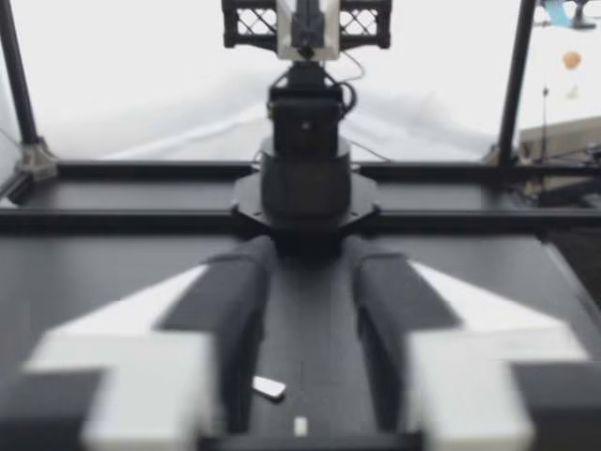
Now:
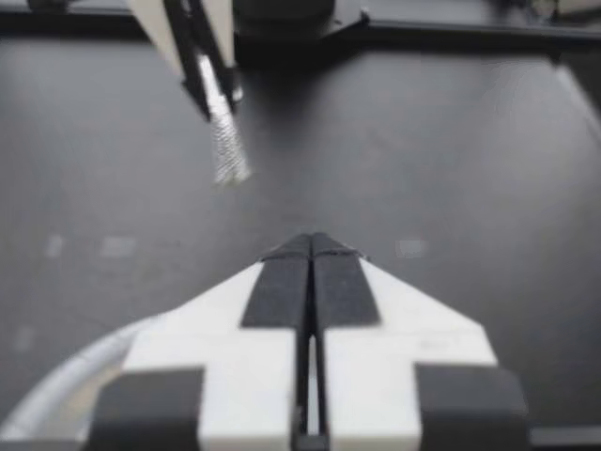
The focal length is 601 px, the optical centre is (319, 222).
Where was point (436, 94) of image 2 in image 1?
[441, 270]
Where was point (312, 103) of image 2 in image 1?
[336, 281]
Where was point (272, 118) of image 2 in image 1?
[303, 295]
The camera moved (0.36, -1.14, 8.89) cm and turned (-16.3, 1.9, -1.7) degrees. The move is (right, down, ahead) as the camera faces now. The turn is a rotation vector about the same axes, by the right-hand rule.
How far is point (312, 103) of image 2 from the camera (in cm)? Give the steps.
Match in image 1: (336, 281)
Lens distortion: small
Corrected for the turn = (336, 281) rotated by (16.3, -1.9, 1.7) degrees = (317, 109)
Shift in y = 109 - 103 = 6 px, too small to triangulate
Estimated depth: about 53.7 cm
